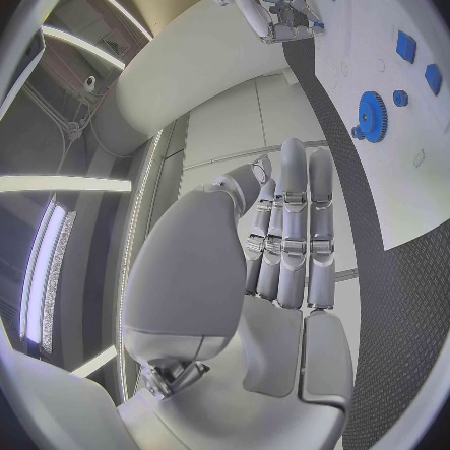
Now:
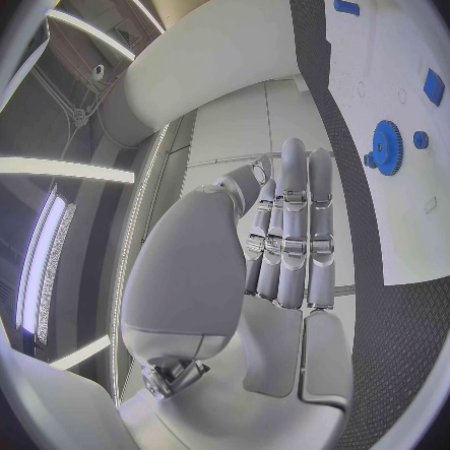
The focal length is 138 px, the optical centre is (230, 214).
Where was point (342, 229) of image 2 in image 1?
[340, 214]
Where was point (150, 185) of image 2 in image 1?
[147, 192]
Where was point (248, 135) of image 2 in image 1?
[241, 132]
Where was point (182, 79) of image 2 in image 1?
[173, 84]
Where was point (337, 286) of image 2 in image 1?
[339, 272]
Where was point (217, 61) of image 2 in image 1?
[207, 62]
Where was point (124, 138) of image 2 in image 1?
[119, 148]
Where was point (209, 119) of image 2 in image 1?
[202, 121]
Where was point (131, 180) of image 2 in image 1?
[128, 188]
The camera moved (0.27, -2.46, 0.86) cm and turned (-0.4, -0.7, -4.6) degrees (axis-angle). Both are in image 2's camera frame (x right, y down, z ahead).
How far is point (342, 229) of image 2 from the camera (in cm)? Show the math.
Match in image 1: (340, 214)
Lens distortion: too large to triangulate
Depth ≈ 77.6 cm
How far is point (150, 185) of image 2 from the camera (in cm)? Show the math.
Match in image 1: (147, 192)
Lens distortion: too large to triangulate
Depth ≈ 169.1 cm
